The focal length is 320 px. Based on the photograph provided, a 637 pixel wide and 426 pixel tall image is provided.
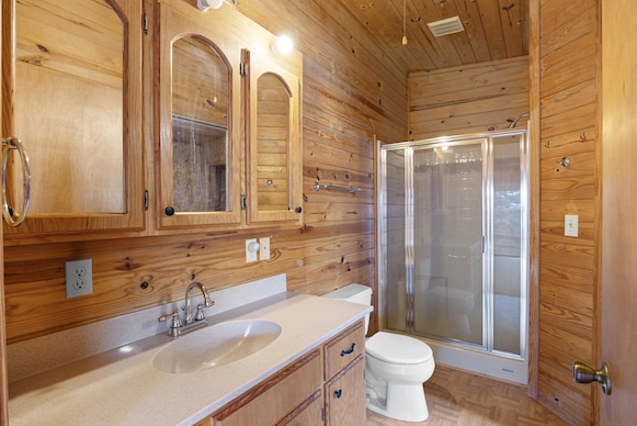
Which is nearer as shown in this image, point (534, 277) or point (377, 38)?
point (534, 277)

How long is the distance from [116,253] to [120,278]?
0.28 ft

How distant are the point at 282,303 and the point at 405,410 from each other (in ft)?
3.46

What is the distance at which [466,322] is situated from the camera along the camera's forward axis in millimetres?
2593

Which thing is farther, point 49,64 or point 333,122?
point 333,122

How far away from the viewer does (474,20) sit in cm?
240

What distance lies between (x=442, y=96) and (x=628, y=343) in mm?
3111

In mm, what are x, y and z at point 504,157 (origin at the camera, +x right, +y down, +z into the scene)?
(1379, -409, 2358)

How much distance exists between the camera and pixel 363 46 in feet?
8.42

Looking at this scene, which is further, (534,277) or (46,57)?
(534,277)

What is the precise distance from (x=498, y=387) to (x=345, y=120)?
2155 millimetres

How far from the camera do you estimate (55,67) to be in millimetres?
843

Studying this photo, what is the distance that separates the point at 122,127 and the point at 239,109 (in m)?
0.45

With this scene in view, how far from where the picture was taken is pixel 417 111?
11.1ft

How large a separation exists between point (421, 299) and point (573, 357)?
3.80ft

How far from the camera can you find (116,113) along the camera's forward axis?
90 cm

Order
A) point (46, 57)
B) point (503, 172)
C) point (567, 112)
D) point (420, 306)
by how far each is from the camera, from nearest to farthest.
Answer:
1. point (46, 57)
2. point (567, 112)
3. point (503, 172)
4. point (420, 306)

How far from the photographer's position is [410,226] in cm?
280

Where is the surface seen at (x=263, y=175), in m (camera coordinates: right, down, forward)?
(-0.23, -0.16, 1.37)

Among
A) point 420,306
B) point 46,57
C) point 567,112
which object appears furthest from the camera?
point 420,306

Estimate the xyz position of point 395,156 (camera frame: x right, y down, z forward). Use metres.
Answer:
(0.68, -0.50, 2.85)

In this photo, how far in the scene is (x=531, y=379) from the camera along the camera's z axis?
6.82 feet

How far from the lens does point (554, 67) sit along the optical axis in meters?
1.87
